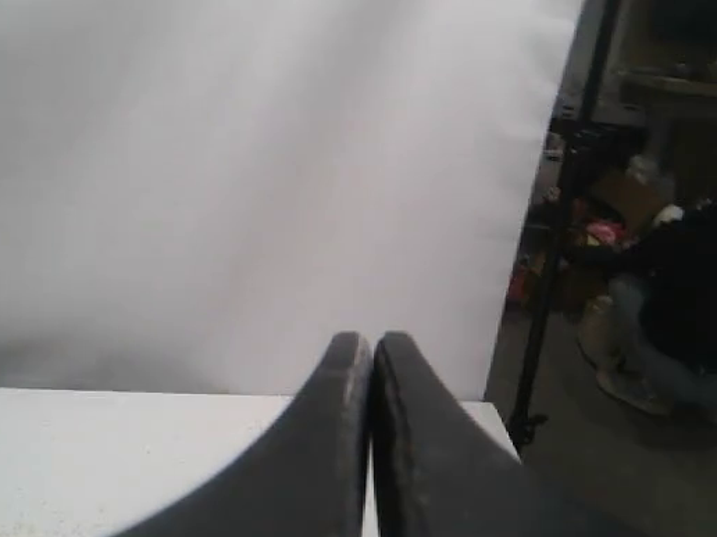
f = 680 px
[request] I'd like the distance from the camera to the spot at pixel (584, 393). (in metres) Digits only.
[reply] 2.65
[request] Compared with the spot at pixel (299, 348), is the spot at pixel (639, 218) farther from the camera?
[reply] Yes
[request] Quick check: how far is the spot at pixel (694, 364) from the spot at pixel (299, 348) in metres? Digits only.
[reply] 2.00
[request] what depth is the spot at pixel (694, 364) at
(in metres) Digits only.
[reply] 2.43
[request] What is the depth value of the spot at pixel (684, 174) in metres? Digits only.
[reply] 3.84
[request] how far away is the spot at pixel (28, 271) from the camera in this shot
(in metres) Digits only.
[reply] 0.83
